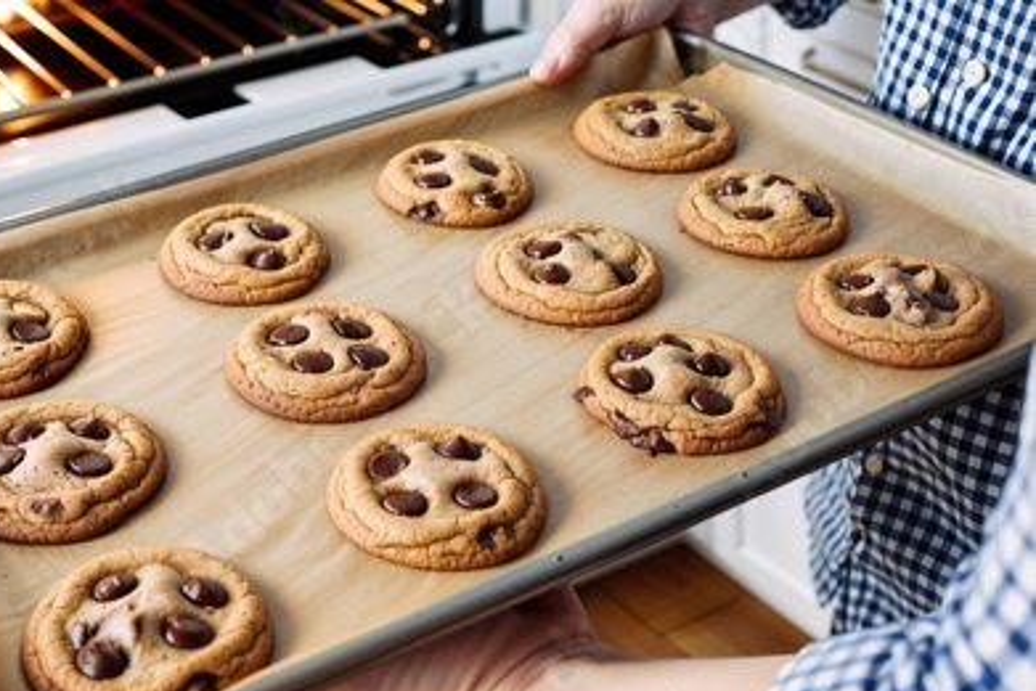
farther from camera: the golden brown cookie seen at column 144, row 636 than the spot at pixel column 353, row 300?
No
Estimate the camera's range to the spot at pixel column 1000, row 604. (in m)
0.556
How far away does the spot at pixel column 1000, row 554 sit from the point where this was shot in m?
0.554
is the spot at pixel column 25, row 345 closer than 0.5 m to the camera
No
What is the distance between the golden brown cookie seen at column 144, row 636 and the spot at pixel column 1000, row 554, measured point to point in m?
0.277
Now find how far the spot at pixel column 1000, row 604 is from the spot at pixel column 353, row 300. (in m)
0.388
